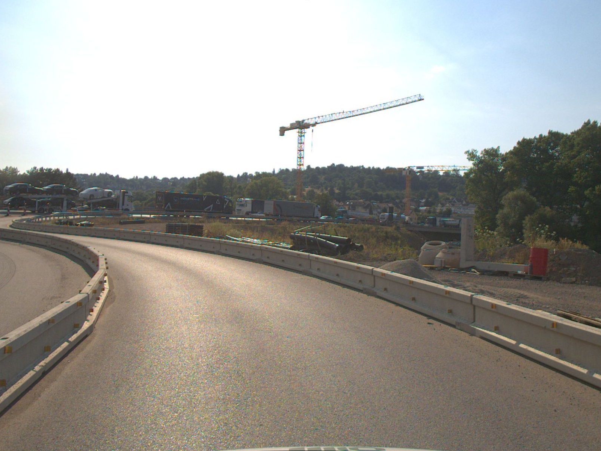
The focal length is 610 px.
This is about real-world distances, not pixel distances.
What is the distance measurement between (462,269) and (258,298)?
1330 centimetres

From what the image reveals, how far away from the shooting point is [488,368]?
20.6 ft

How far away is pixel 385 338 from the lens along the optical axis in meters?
7.88

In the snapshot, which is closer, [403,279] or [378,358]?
[378,358]

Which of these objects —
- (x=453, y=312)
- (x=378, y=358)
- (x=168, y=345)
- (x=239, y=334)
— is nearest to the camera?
(x=378, y=358)

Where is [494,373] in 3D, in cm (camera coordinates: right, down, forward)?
(196, 143, 614)

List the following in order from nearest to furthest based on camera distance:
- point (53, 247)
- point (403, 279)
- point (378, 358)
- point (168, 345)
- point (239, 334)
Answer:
point (378, 358)
point (168, 345)
point (239, 334)
point (403, 279)
point (53, 247)

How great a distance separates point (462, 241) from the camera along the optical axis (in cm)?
2323

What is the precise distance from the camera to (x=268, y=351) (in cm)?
717

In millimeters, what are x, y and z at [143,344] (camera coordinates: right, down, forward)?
(-1966, 1417, 7611)

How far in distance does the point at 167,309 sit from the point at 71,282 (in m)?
5.32

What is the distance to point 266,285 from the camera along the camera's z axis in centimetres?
1372

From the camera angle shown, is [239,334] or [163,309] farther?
[163,309]

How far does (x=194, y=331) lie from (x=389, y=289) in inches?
178

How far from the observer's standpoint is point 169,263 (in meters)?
19.6

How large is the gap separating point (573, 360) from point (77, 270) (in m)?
14.8

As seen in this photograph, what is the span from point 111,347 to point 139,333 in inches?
36.5

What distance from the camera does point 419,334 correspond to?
8.14 metres

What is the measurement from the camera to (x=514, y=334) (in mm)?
7297

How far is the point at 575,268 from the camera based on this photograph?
20.2 meters

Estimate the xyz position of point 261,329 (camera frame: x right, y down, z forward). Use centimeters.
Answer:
(-54, 139, 849)

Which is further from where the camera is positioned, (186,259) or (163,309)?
(186,259)

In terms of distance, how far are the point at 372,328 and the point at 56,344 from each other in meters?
4.12
